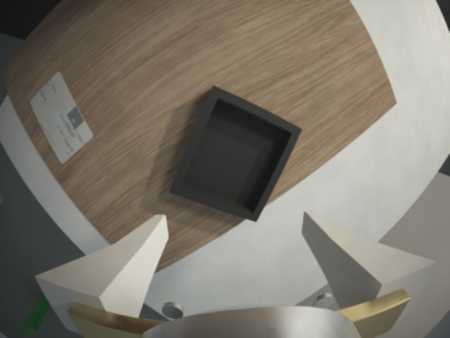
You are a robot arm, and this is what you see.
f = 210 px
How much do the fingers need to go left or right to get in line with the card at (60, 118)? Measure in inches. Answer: Roughly 7in left for the card at (60, 118).
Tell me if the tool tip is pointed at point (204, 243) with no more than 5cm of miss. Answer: No.
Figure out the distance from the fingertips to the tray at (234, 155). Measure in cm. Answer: Roughly 9cm.
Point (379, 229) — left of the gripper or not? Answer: No.
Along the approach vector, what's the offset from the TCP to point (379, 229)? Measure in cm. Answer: 13cm ahead.
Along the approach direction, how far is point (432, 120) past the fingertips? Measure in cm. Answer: 13cm along the approach axis.
